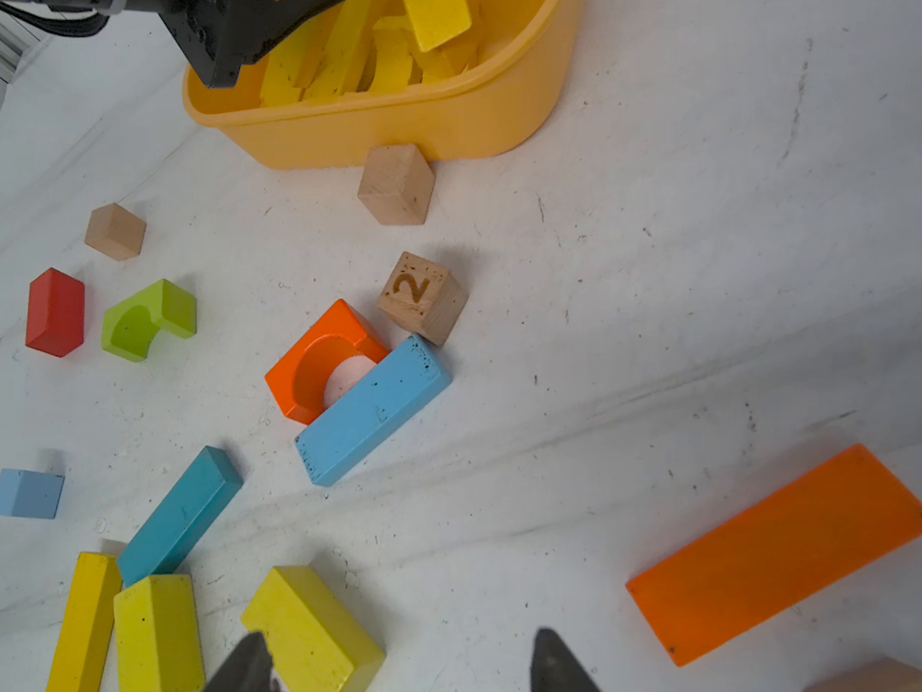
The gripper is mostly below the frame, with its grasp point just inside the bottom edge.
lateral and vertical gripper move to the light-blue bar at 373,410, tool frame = 1.4 cm left, then 4.0 cm down
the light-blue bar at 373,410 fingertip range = 16.1 cm
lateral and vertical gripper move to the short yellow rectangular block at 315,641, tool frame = 3.7 cm left, then 10.7 cm down
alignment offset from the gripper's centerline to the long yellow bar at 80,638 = 19.4 cm left, then 18.1 cm down
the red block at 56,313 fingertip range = 42.4 cm
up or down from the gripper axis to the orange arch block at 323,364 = down
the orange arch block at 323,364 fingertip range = 19.5 cm
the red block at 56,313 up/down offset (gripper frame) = 5.1 cm down
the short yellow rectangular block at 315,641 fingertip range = 14.0 cm
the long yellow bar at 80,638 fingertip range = 29.9 cm
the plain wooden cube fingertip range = 22.6 cm
